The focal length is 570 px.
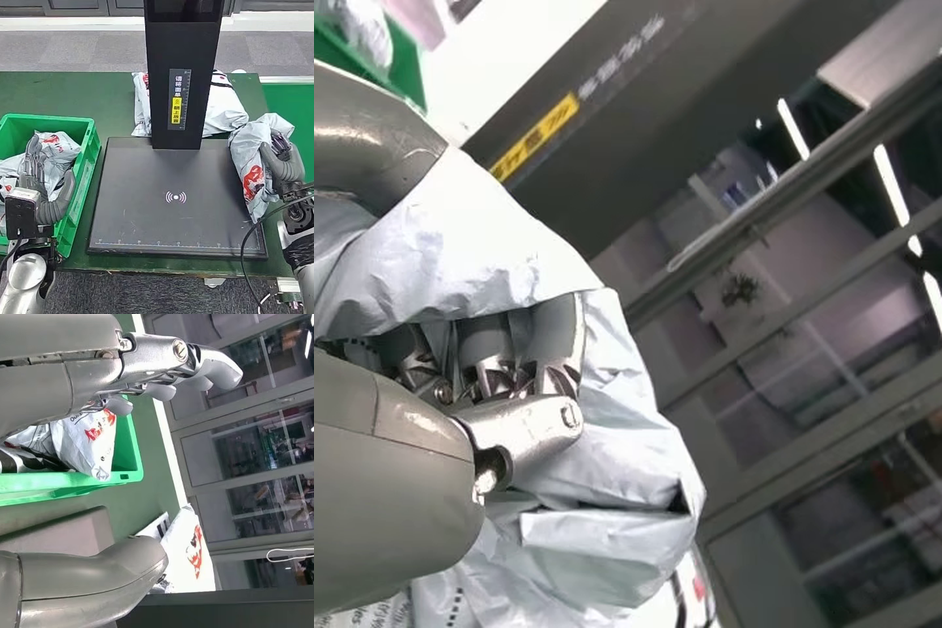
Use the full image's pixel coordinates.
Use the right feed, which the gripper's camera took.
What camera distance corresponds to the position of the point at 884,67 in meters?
2.445

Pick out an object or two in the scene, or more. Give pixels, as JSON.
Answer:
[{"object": "grey parcel", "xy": [533, 261]}]

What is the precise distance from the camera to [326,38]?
42.7cm

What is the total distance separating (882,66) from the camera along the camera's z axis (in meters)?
2.449

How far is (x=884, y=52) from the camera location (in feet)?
8.078

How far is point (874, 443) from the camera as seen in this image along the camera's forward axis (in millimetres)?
2193
